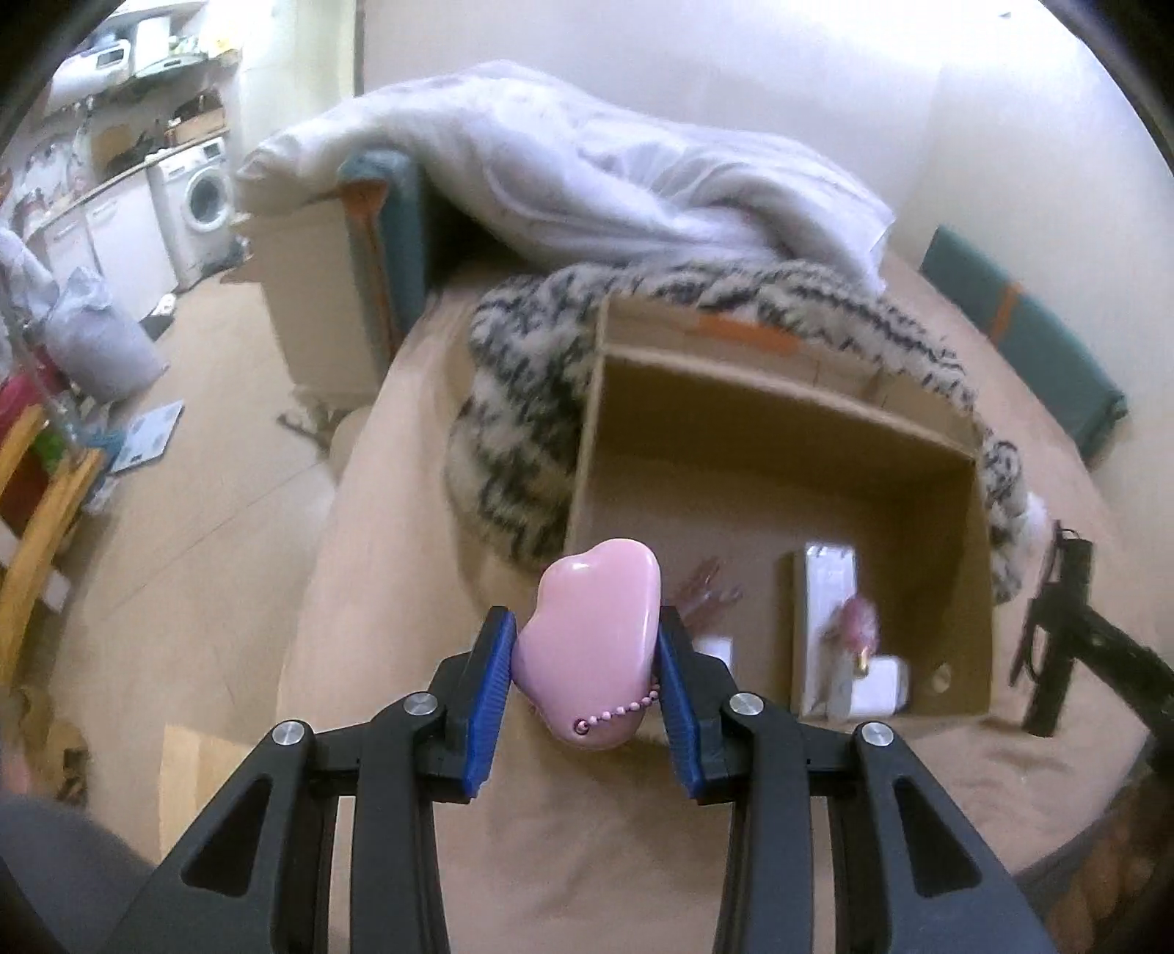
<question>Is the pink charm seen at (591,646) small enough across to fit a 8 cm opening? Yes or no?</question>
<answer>Yes.</answer>
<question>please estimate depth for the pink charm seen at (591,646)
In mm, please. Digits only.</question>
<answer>104</answer>
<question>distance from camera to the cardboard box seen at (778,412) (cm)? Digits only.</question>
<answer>25</answer>
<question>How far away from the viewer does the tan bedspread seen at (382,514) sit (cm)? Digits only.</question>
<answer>33</answer>
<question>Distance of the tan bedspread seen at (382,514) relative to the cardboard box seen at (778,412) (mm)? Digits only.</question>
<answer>289</answer>
